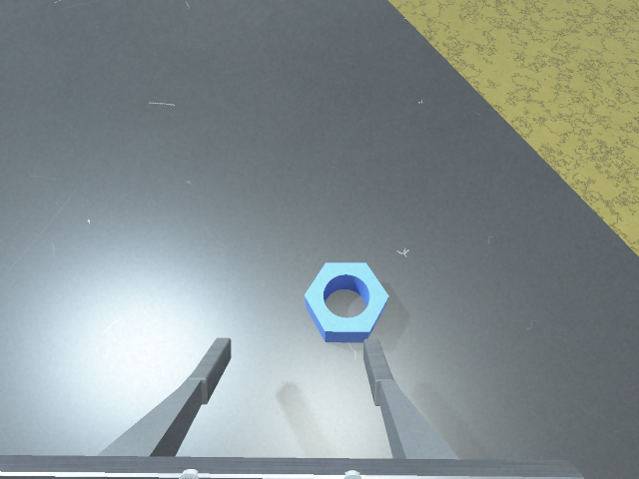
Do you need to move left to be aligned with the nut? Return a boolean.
False

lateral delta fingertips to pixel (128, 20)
Left 17.6 centimetres

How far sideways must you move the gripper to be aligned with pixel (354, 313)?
Right 3.0 centimetres

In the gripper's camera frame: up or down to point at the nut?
Up

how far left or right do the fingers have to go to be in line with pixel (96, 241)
Left 13.3 centimetres

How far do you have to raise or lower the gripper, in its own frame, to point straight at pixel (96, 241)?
Up 3.6 centimetres

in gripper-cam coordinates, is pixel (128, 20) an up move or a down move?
Up

